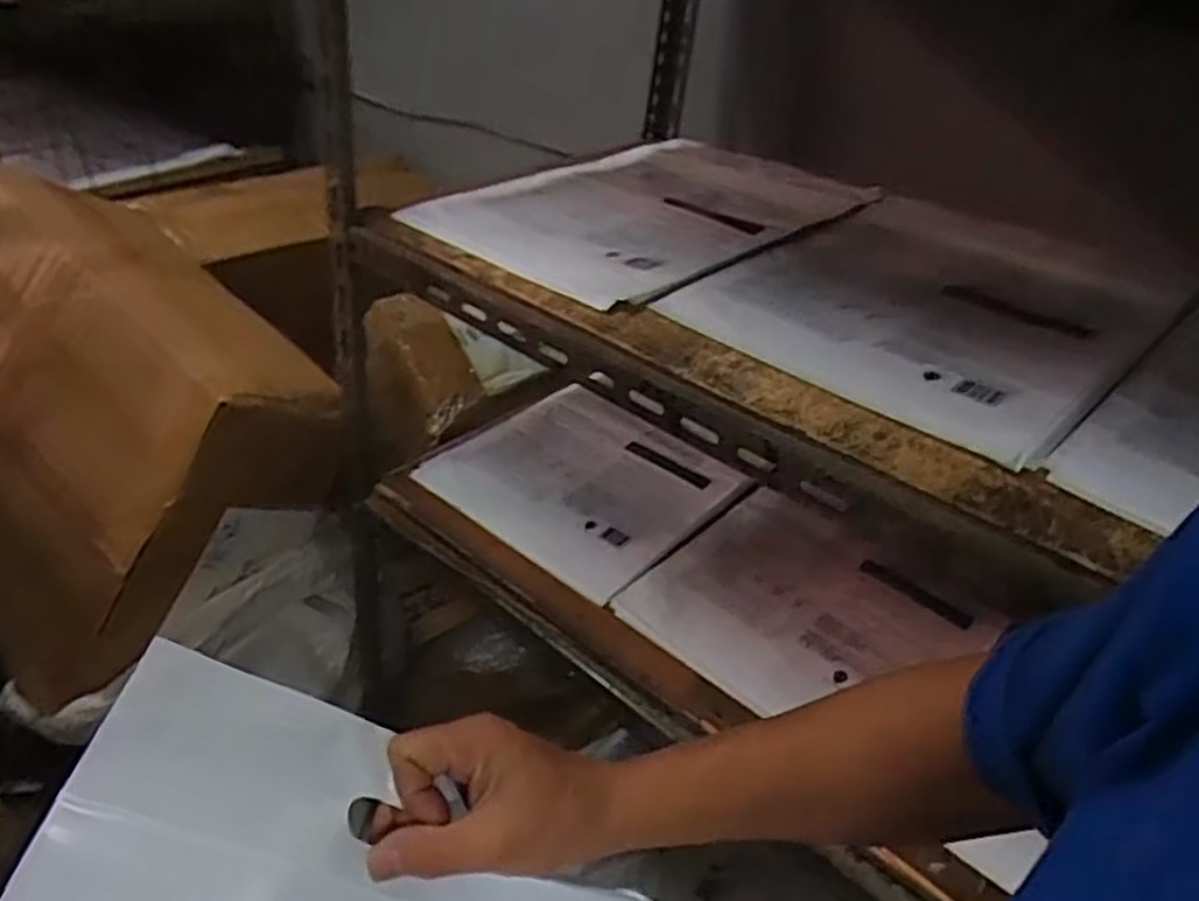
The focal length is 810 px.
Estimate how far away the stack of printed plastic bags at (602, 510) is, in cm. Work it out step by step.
Opposite edges: (411, 473), (751, 483)
Physical size: about 41.0 cm
Size in pixels = sqrt((751 - 411)^2 + (483 - 473)^2) = 340 px
Depth = focal length * physical size / size in pixels = 810 * 41.0 / 340 = 97.7 cm
